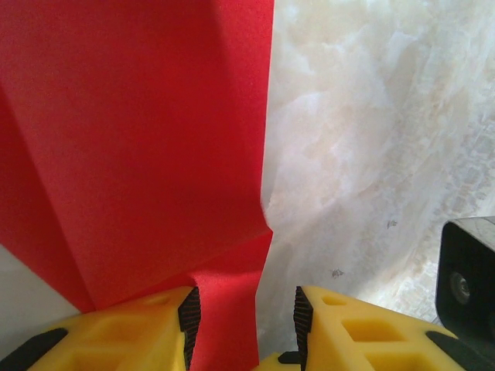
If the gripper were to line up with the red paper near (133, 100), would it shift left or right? Left
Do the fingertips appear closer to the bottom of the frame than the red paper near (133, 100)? Yes
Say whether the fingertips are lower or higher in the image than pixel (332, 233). Lower
